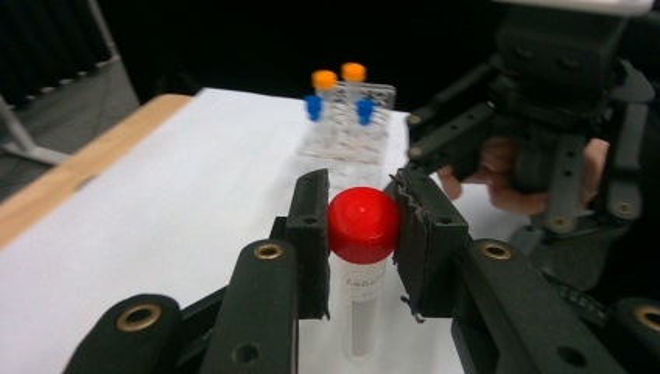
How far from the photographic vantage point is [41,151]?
1.452m

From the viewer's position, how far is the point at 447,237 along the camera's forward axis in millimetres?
73

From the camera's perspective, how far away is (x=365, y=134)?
35.0 centimetres

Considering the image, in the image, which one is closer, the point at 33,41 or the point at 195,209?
the point at 195,209

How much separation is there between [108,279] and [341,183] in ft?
0.772

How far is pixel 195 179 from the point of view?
40.6cm

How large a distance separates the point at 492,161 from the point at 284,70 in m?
0.987

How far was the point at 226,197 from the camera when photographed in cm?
38.3

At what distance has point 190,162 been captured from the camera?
1.417 ft

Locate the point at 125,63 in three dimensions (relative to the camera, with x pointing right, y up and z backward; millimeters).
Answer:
(-794, 484, -1303)

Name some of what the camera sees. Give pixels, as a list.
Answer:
- red cap (363, 223)

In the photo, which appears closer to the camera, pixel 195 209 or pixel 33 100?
pixel 195 209

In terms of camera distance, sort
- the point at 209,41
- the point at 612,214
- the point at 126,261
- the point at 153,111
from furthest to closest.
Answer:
1. the point at 209,41
2. the point at 153,111
3. the point at 126,261
4. the point at 612,214

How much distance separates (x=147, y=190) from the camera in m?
0.392

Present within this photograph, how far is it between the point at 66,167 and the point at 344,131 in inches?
15.45

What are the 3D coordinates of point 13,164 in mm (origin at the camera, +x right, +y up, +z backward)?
(-1364, 101, -1446)

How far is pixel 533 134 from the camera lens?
174mm

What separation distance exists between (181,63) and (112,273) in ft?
4.230
